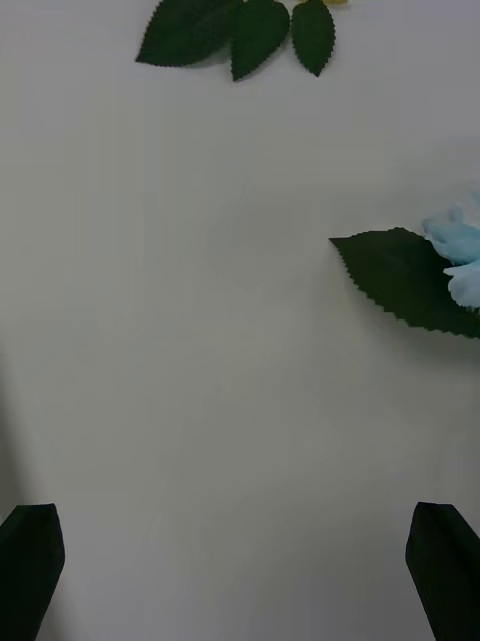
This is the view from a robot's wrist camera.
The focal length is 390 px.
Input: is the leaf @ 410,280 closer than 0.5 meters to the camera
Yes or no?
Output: Yes.
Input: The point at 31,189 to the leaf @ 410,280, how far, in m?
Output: About 0.244 meters.
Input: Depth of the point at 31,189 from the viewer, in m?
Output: About 0.247 meters.
